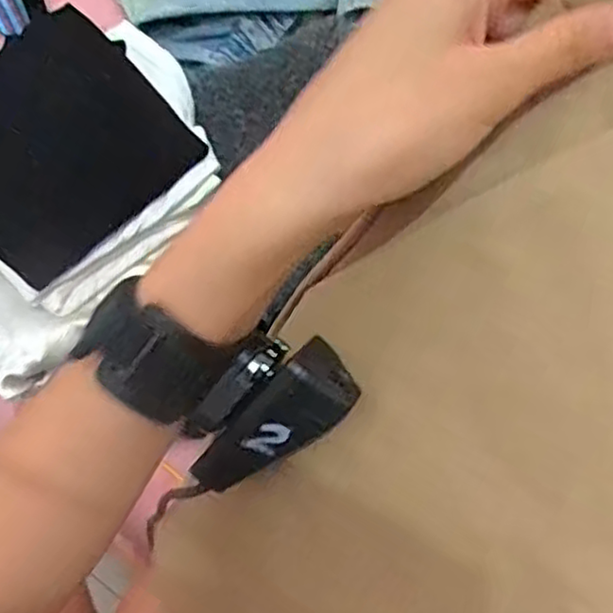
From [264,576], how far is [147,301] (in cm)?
14.4

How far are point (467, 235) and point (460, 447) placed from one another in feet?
0.241

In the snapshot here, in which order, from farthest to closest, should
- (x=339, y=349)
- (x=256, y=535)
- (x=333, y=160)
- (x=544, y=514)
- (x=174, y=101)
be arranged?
(x=174, y=101) > (x=256, y=535) > (x=339, y=349) > (x=544, y=514) > (x=333, y=160)

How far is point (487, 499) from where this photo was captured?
0.242 metres

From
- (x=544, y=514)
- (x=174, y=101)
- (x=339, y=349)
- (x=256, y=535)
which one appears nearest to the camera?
(x=544, y=514)

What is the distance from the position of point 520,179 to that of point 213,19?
19.74 inches

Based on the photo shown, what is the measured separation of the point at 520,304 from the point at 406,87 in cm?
7.8

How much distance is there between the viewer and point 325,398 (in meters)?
0.258

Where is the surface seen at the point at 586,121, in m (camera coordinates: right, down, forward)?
(0.092, -0.059, 0.240)

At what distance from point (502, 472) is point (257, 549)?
0.117 meters

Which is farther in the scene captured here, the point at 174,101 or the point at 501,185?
the point at 174,101

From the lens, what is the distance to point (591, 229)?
0.231 meters

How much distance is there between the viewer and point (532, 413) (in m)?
0.234

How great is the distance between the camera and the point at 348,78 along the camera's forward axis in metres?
0.221

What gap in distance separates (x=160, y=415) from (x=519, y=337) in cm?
12.7

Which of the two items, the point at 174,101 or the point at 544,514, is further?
the point at 174,101

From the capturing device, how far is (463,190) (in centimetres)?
24.9

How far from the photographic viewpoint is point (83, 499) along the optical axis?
0.793 feet

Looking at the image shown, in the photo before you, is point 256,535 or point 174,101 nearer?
point 256,535

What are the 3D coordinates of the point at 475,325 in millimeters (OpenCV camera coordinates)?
(57, 7, 235)

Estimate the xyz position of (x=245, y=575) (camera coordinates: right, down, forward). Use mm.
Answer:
(-28, 124, 305)

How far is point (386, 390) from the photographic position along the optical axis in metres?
0.254

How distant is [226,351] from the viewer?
0.803 feet
